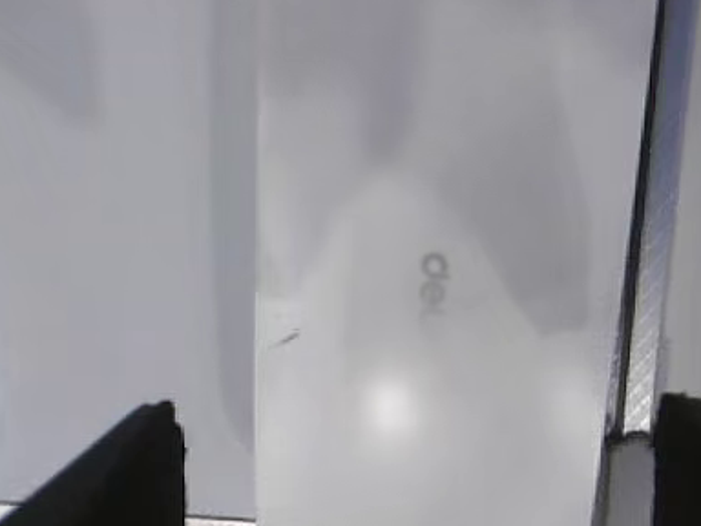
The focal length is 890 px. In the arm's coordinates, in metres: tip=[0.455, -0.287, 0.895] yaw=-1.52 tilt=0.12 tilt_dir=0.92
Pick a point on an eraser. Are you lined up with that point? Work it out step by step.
Eraser: at (444, 247)
Going straight down, the gripper lands at: (431, 328)
Error right in the image ≈ 0.003 m
Error up in the image ≈ 0.015 m
Image right, in the arm's axes = (cos(yaw), sin(yaw)) = (cos(-1.52), sin(-1.52)) = (0.051, -0.999)
Image up, in the arm's axes = (-sin(yaw), cos(yaw)) = (0.999, 0.051)
Move = error right × image right + error up × image up = 0.003 × (0.051, -0.999) + 0.015 × (0.999, 0.051) = (0.015, -0.002) m
Target = tip + move = (0.455, -0.287) + (0.015, -0.002) = (0.470, -0.289) m
Length of the move = √(0.015² + (-0.002)²) = 0.015 m
Lined up (within 0.02 m)? 0.015 < 0.02, so yes
